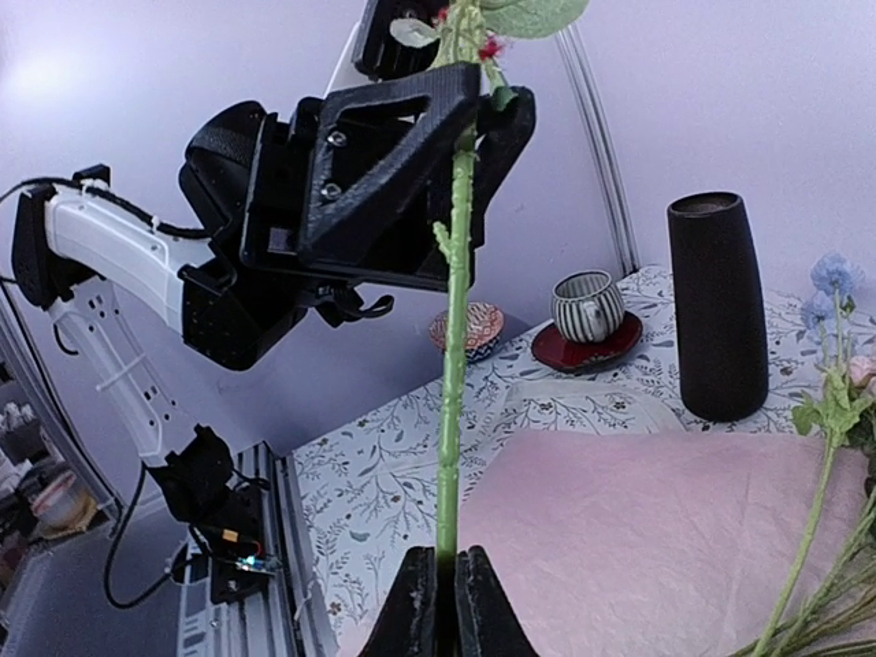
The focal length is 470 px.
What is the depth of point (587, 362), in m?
0.574
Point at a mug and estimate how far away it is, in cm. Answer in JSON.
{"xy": [589, 308], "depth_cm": 56.5}
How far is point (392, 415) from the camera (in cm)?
64.6
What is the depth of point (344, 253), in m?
0.150
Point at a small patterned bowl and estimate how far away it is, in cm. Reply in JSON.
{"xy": [485, 318], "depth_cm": 71.9}
